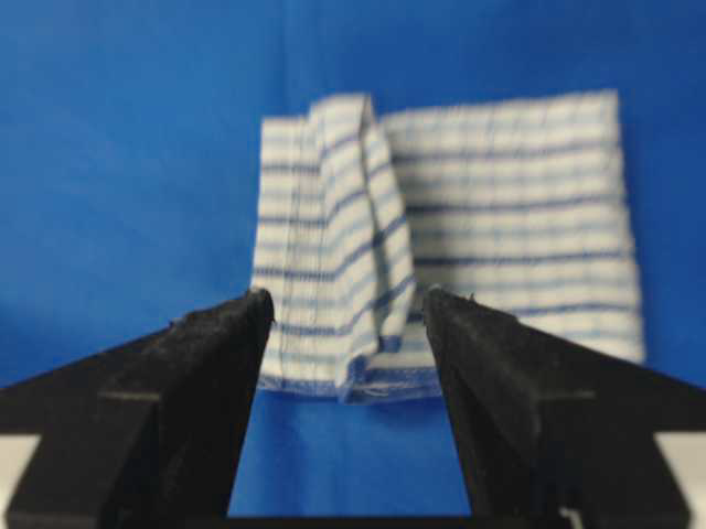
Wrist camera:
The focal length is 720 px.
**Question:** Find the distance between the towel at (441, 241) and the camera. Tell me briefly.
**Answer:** Somewhere near 0.350 metres.

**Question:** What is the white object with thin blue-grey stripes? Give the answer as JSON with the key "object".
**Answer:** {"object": "striped cloth"}

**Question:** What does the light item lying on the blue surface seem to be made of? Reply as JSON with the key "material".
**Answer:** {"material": "fabric"}

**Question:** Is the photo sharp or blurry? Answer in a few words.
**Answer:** Somewhat blurry

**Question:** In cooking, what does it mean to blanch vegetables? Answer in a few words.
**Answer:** Boil briefly, then chill quickly

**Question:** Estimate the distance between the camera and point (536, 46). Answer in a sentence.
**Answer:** It's 0.385 metres away.

